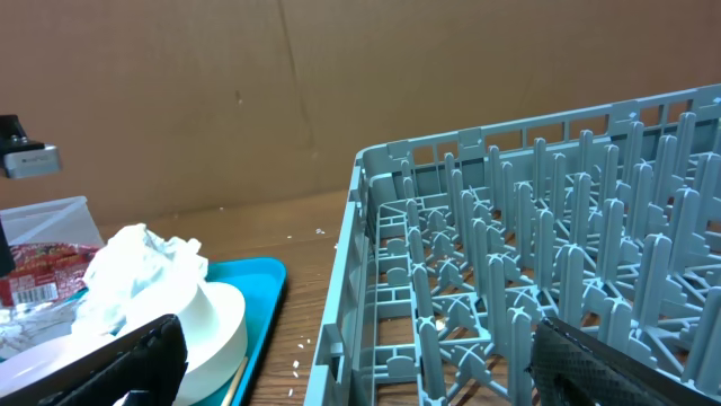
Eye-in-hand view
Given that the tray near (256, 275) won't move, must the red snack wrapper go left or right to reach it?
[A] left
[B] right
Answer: B
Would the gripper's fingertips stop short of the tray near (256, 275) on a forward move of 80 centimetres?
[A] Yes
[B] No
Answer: B
